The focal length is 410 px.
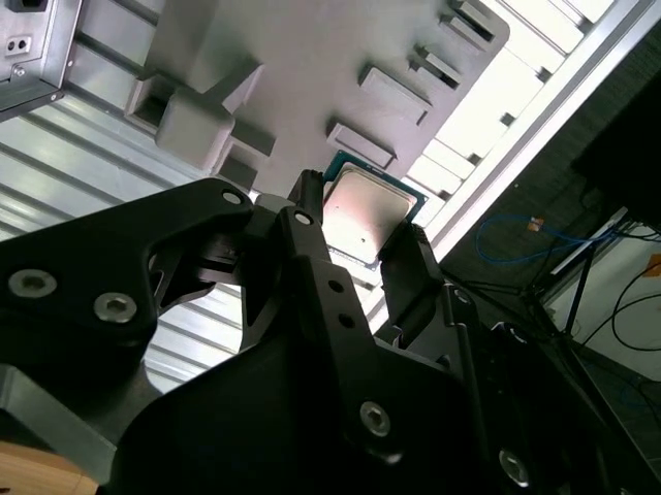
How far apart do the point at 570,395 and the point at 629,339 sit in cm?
170.8

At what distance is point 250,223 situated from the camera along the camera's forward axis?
11.0 cm

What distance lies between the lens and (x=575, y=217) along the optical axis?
1.332 m

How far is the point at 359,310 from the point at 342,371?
0.064ft

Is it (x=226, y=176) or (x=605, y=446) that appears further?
(x=226, y=176)

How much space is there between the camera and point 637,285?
51.19 inches

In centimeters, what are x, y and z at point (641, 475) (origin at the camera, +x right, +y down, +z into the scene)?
(6.6, 4.9, 8.6)

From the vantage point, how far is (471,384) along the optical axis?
82 mm

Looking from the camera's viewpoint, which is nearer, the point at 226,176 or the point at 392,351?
the point at 392,351

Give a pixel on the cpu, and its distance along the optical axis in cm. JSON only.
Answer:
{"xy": [365, 217], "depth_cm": 14.8}

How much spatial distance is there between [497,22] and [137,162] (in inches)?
11.72

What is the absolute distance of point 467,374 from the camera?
8.5 centimetres

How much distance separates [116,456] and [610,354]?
1817 mm

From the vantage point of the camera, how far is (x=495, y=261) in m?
1.429

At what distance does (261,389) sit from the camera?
6.9cm

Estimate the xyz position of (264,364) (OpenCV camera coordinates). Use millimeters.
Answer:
(-12, 22, 73)

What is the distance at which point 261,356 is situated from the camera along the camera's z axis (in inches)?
2.95
